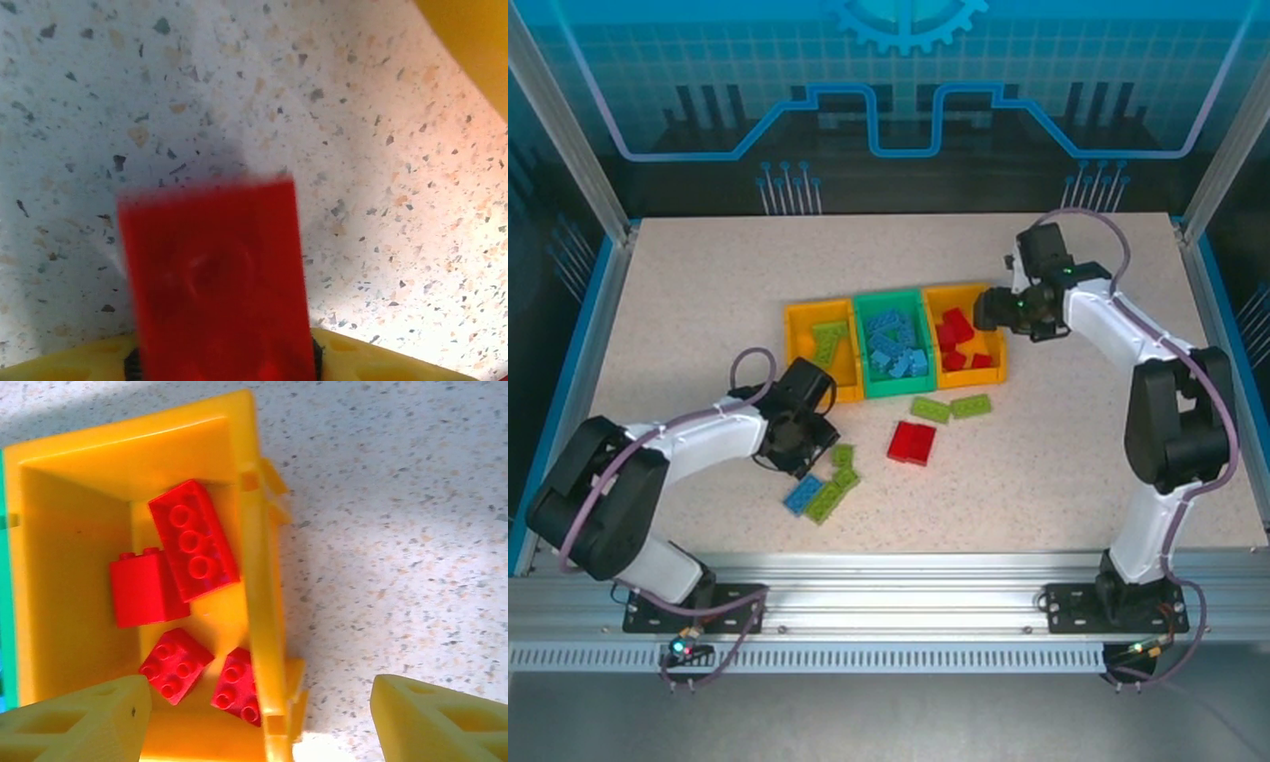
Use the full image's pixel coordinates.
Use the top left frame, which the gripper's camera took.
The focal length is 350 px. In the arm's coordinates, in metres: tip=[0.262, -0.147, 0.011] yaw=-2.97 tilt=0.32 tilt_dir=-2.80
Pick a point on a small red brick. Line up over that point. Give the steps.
Small red brick: pixel (215, 297)
Where the gripper would land: (224, 344)
Error right in the image: about -0.007 m
Error up in the image: about 0.029 m
Image right, in the arm's axes = (cos(yaw), sin(yaw)) = (cos(-2.97), sin(-2.97)) = (-0.985, -0.171)
Image up, in the arm's axes = (-sin(yaw), cos(yaw)) = (0.171, -0.985)
Move = error right * image right + error up * image up = -0.007 * (-0.985, -0.171) + 0.029 * (0.171, -0.985) = (0.012, -0.027) m
Target = tip + move = (0.262, -0.147) + (0.012, -0.027) = (0.274, -0.174) m
Length of the move = sqrt(0.012^2 + (-0.027)^2) = 0.030 m
Lined up to begin with (within 0.02 m)? 0.030 >= 0.02, so no
